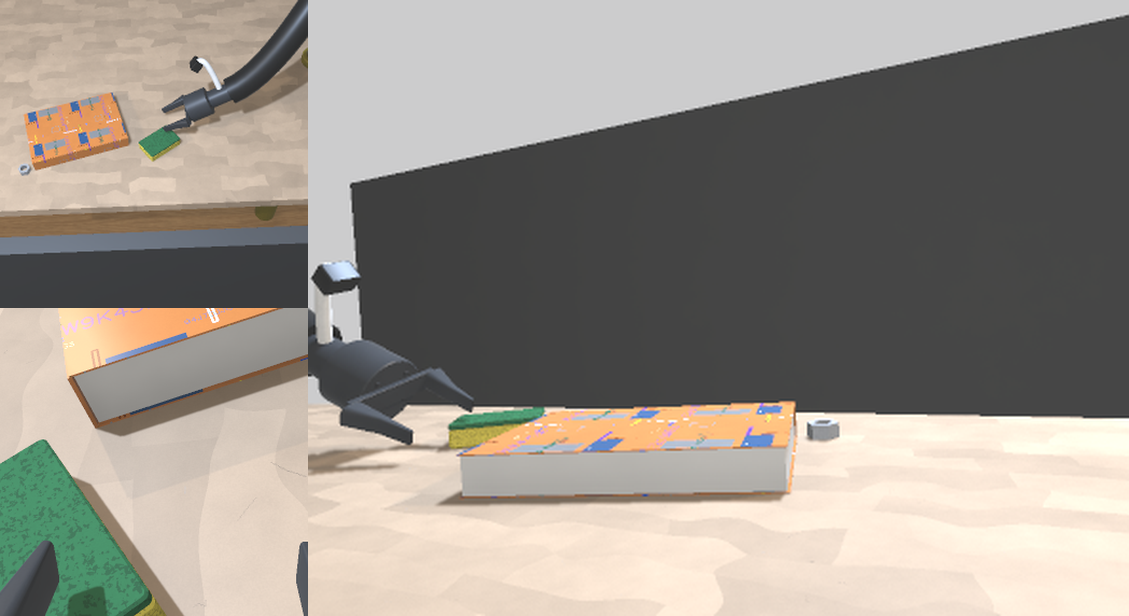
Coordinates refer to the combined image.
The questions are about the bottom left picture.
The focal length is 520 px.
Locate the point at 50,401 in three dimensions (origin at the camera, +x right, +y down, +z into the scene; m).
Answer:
(-0.051, -0.030, 0.272)

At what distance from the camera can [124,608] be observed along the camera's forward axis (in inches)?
6.26

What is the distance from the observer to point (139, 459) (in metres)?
0.230

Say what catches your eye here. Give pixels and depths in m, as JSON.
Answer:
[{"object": "sponge", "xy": [4, 535], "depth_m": 0.191}]

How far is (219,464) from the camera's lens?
0.707 feet

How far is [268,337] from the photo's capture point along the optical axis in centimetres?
23.0

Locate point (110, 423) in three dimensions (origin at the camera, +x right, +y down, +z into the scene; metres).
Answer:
(-0.020, -0.018, 0.249)

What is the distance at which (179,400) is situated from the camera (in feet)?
0.806

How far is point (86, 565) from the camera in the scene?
0.566ft

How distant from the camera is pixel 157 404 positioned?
0.247 meters

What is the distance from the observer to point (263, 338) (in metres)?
0.230
